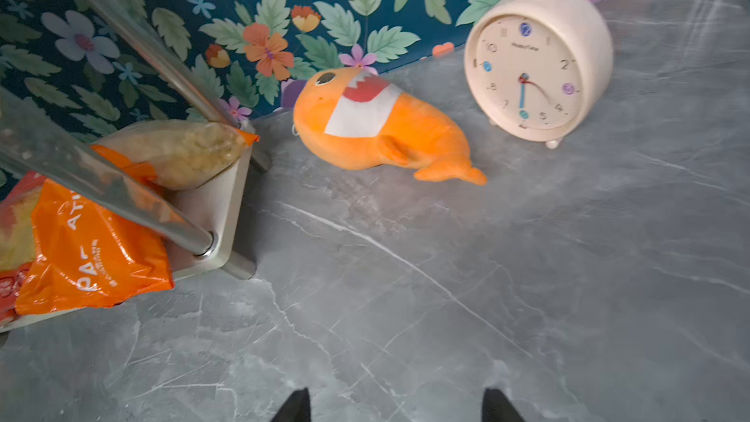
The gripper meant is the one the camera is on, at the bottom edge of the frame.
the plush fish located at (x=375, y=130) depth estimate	326 millimeters.
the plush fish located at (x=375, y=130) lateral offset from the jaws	Left 15 millimeters.
